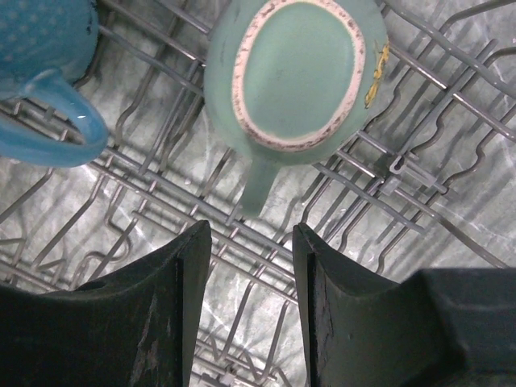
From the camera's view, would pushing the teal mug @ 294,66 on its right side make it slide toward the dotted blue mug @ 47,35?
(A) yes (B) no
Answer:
A
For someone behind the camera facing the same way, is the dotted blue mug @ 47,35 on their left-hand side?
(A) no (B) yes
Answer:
B
